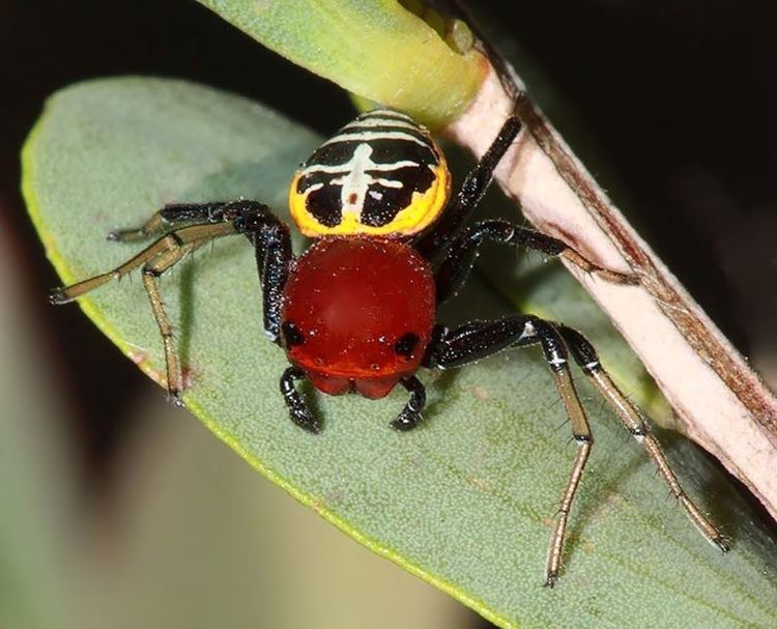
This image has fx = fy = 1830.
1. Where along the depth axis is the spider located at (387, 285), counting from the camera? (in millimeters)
36 millimetres
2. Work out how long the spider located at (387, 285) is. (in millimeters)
13 millimetres
